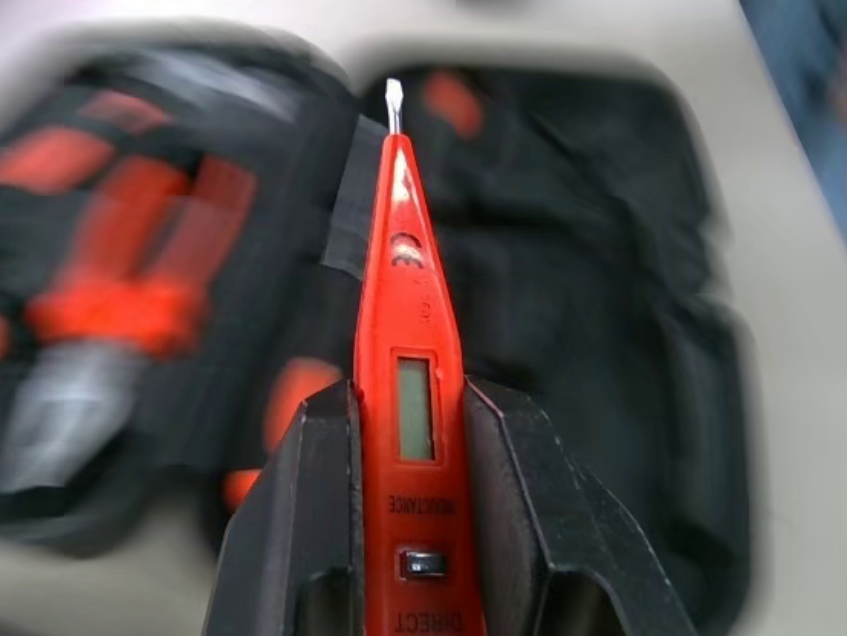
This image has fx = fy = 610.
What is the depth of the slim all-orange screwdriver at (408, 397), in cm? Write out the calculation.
Real size ≈ 1.5 cm
Edges: (360, 399), (464, 396)
Size in pixels = √((464 - 360)² + (399 - 396)²) = 104 px
Distance = focal length × real size / size in pixels = 610 × 1.5 / 104 = 8.8 cm
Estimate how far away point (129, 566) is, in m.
0.156
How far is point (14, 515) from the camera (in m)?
0.152
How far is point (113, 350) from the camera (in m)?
0.179
